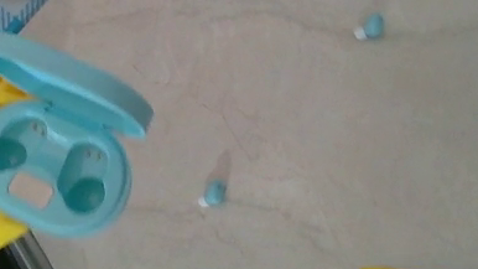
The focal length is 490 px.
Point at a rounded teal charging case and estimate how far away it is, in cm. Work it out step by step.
Location: (47, 161)
Edges: (25, 222), (76, 60)
Size in pixels = √((76 − 25)² + (222 − 60)²) = 170 px
Actual size ≈ 5.5 cm
Distance from the camera = focal length × actual size ÷ size in pixels = 490 × 5.5 ÷ 170 = 15.9 cm
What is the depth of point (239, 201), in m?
0.43
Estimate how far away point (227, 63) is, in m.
0.50
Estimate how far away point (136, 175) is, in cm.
49.9
